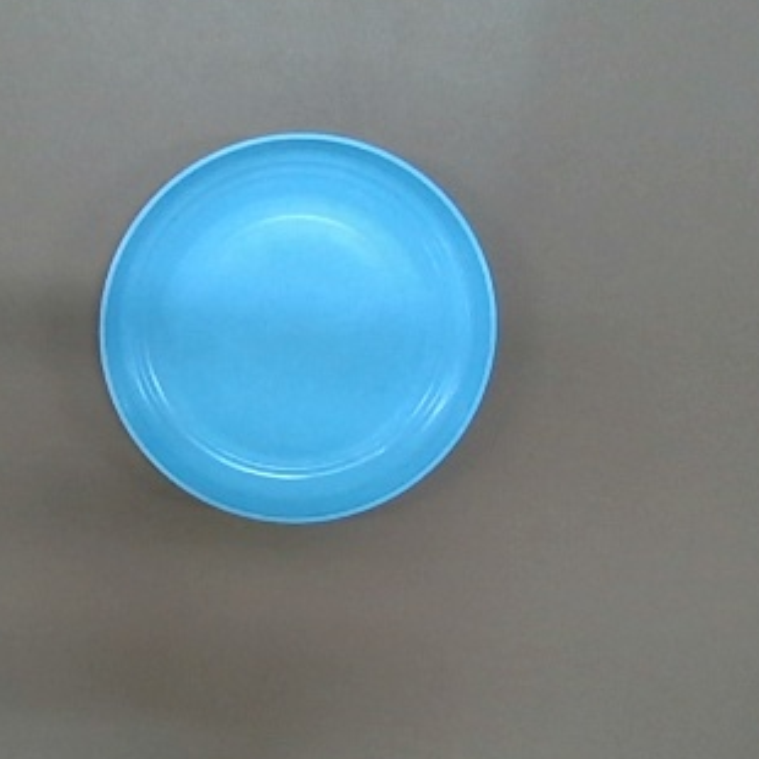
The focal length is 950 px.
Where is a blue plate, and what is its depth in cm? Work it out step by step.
Location: (302, 329)
Endpoints: (99, 329), (498, 329)
Size in pixels = 498 - 99 = 399 px
Physical size ≈ 19.8 cm
Depth = focal length * physical size / size in pixels = 950 * 19.8 / 399 = 47.1 cm
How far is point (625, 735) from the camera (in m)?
0.583
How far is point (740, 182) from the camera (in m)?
0.479
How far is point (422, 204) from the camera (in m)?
0.461
